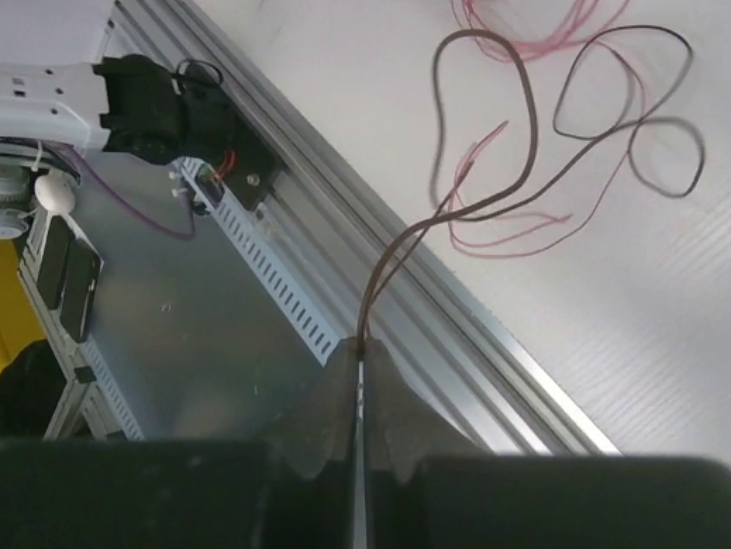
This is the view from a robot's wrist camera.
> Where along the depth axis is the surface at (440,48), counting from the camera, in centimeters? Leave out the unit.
45.5
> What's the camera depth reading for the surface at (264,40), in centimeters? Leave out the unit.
57.5
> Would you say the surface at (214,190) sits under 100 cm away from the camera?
yes
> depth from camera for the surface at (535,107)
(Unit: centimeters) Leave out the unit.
41.2
